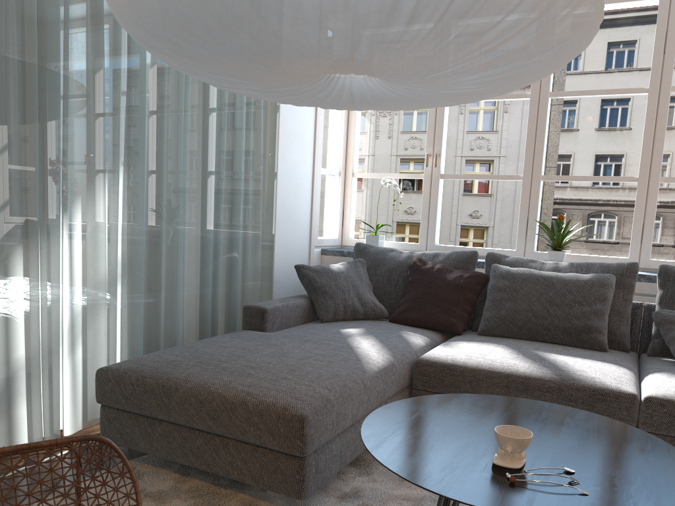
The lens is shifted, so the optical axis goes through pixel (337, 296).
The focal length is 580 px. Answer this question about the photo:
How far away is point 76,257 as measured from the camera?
7.84 feet

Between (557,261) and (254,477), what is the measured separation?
248 cm

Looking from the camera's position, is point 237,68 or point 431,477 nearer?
point 431,477

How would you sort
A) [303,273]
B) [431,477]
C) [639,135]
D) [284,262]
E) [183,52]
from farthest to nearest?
1. [639,135]
2. [284,262]
3. [303,273]
4. [183,52]
5. [431,477]

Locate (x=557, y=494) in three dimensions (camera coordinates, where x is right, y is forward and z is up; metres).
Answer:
(0.47, 1.25, -0.42)

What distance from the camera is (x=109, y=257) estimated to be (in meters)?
2.54

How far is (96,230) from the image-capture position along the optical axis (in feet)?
8.09

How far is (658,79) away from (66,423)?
371 cm

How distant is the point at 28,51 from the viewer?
2113mm

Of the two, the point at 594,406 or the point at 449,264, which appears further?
the point at 449,264

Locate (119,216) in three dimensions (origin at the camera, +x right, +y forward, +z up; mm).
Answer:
(-960, 2568, 354)

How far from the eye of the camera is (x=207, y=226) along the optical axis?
10.2ft

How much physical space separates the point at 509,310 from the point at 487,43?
6.31 feet

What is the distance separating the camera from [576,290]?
307 cm

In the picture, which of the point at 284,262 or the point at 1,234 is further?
the point at 284,262

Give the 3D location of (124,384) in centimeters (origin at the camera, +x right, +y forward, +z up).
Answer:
(-81, 222, -33)

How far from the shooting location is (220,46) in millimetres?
1544

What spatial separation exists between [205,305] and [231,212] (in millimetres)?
545

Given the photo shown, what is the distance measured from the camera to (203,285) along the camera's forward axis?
3.12 meters

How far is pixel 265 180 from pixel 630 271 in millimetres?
2129

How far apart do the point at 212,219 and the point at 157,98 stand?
69 centimetres

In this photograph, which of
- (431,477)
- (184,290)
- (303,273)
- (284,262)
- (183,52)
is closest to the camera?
(431,477)

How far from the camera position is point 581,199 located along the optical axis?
180ft
